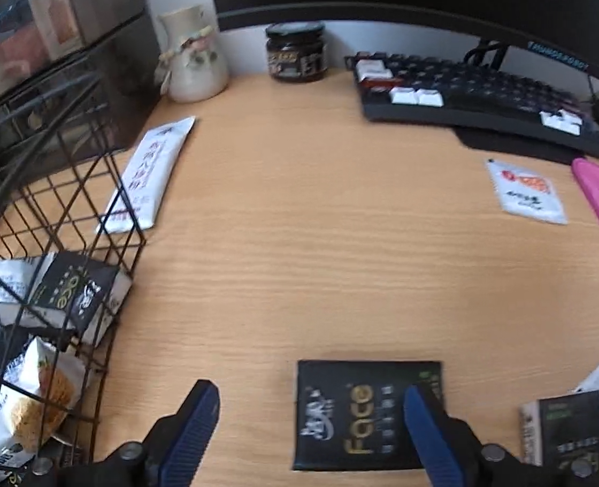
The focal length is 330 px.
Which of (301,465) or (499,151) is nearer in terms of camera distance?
(301,465)

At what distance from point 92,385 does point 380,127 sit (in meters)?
0.287

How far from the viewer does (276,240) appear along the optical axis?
7.81 inches

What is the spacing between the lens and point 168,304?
0.576 ft

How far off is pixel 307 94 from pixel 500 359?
0.967ft

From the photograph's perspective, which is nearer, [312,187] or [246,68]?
[312,187]

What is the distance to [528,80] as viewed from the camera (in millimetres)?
294

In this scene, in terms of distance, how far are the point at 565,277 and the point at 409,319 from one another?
0.123 m

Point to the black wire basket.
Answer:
[63, 234]

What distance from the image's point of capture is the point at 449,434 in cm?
7.3

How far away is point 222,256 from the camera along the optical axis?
194 mm

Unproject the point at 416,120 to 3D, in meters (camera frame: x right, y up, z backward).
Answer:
(0.101, 0.113, -0.266)

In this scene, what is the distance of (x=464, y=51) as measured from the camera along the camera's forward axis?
1.056 feet

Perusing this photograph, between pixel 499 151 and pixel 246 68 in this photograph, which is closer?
pixel 499 151

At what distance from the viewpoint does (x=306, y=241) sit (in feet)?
0.641

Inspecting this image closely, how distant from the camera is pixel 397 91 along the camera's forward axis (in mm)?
265

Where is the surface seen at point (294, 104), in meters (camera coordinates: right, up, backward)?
(-0.006, 0.139, -0.307)

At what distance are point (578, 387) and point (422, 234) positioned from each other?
13.5 cm
